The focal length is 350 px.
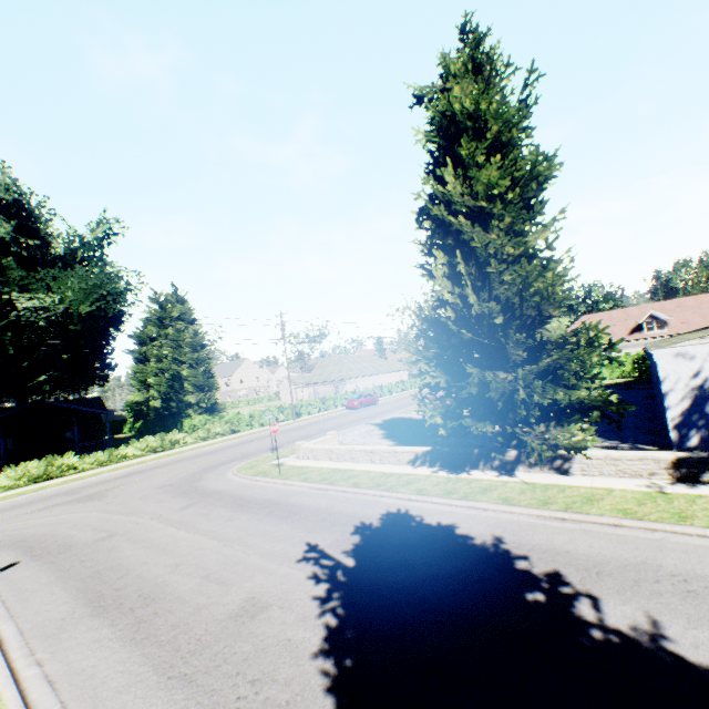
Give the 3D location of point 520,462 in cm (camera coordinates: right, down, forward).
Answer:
(556, 362, 1189)

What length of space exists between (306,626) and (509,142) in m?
14.4

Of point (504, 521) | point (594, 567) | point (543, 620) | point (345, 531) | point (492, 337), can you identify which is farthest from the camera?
point (492, 337)

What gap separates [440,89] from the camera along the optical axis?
13.2m

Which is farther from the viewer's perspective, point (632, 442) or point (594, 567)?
point (632, 442)

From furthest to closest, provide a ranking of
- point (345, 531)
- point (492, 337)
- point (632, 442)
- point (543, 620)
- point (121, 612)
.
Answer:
point (632, 442)
point (492, 337)
point (345, 531)
point (121, 612)
point (543, 620)

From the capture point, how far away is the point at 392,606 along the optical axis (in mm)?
6242

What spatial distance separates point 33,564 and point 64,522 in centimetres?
402

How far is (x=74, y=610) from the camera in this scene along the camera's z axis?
7.54 m

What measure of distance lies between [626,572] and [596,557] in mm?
566

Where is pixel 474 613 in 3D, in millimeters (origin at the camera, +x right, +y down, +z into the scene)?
(1966, 4230, 5797)

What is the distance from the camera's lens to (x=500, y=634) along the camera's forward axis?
17.4ft

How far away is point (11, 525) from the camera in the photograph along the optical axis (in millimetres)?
14289

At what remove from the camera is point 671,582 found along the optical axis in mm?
5879

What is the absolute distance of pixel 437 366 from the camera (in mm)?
13023

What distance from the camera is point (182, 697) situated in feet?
16.3

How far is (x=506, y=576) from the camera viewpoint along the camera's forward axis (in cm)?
662

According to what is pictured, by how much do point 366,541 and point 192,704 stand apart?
4.67m

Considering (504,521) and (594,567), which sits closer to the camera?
(594,567)

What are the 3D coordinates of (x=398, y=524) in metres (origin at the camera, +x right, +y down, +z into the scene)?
(1.17, 4.55, 9.48)

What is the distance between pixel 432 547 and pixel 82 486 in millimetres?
20975

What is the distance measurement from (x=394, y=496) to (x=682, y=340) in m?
11.6
